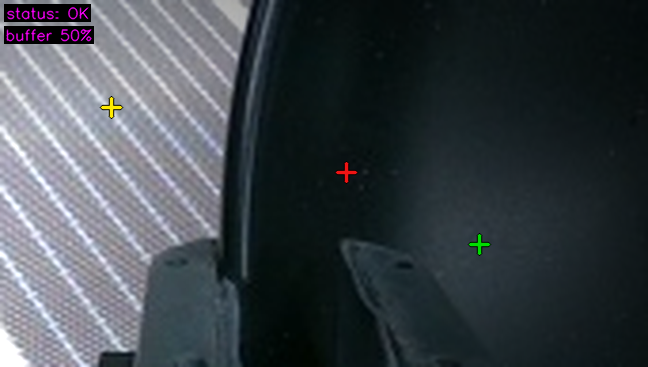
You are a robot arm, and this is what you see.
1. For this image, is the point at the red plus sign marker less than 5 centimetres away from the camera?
No
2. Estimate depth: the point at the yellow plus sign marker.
28.5 centimetres
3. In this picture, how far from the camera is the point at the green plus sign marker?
15.2 centimetres
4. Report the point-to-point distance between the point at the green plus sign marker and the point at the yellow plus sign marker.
17.1 centimetres
